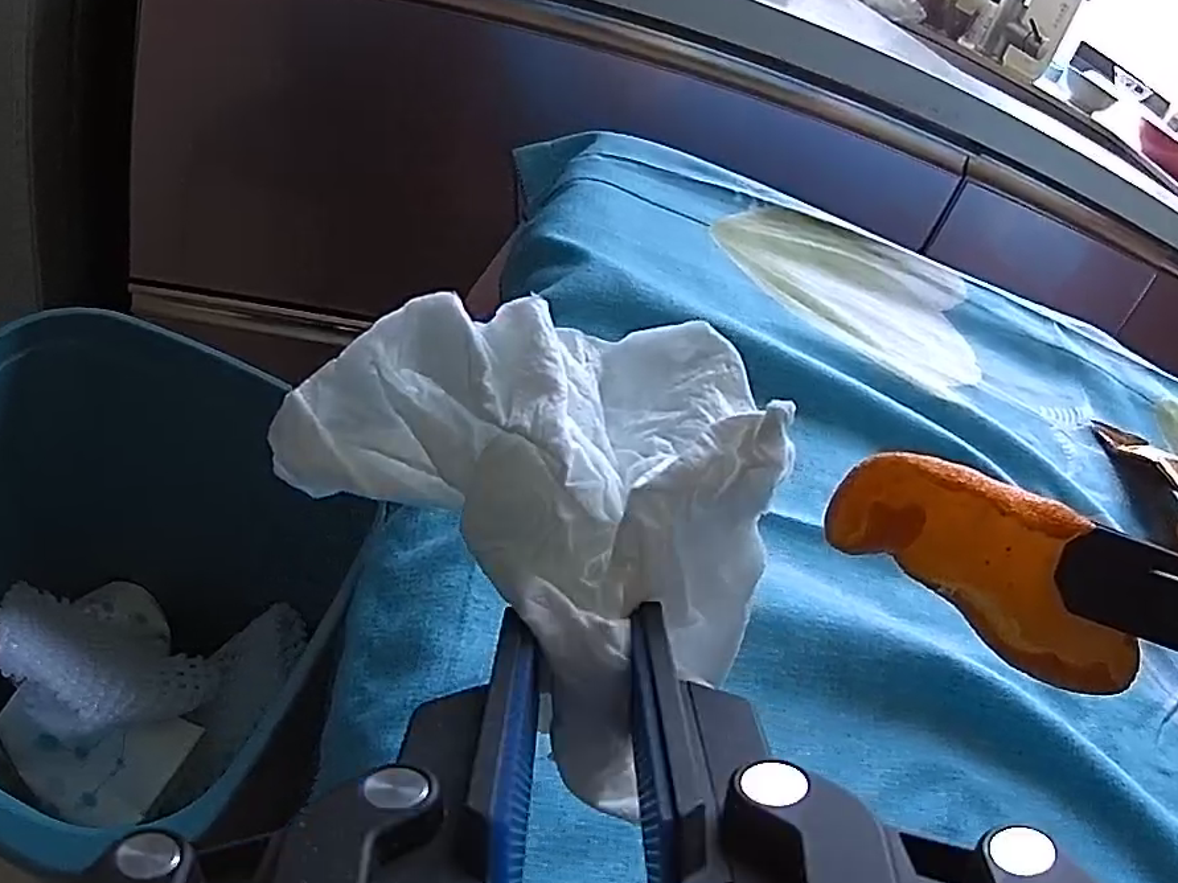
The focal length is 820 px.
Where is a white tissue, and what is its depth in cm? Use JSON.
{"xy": [615, 473], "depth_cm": 12.8}
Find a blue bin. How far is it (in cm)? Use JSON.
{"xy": [86, 450], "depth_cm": 31.9}
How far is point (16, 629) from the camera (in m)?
0.25
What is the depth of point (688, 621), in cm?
12.4
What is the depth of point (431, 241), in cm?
67.5
